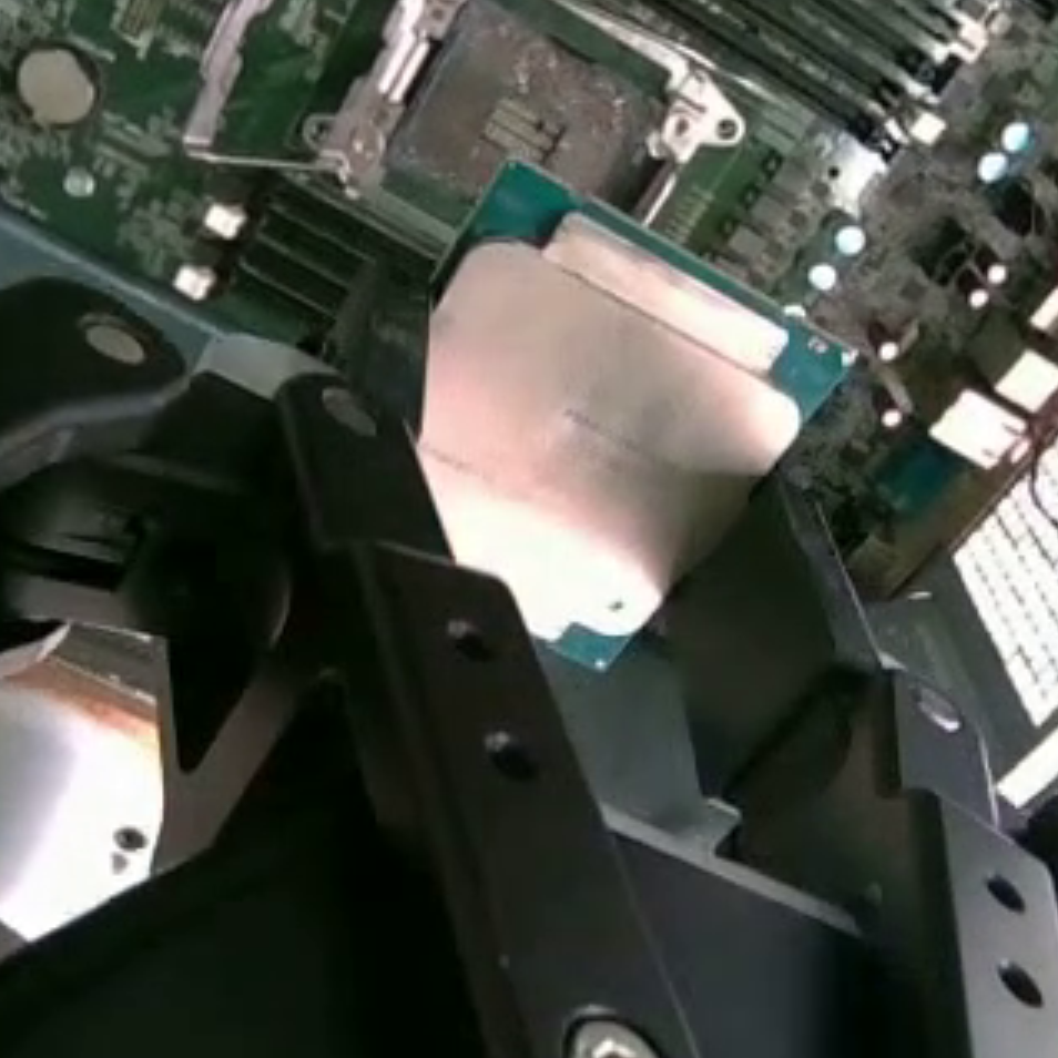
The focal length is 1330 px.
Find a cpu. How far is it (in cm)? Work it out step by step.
Position in the image: (600, 437)
Opposite edges: (430, 319), (734, 522)
Size in the image = sqrt((734 - 430)^2 + (522 - 319)^2) = 366 px
Physical size ≈ 4.2 cm
Depth = focal length * physical size / size in the image = 1330 * 4.2 / 366 = 15.3 cm
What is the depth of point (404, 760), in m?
0.08
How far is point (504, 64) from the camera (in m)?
0.34
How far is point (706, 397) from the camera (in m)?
0.14
